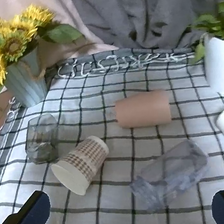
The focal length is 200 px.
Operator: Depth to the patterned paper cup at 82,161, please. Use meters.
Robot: about 0.318 meters
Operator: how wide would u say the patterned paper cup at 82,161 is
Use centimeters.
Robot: about 6.0 centimeters
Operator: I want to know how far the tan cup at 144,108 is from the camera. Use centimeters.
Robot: about 38.6 centimeters
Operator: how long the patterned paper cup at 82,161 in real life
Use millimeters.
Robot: about 105 millimeters
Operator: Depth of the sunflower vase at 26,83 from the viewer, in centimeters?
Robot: about 46.9 centimeters
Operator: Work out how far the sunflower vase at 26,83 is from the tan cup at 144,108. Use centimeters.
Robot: about 32.4 centimeters
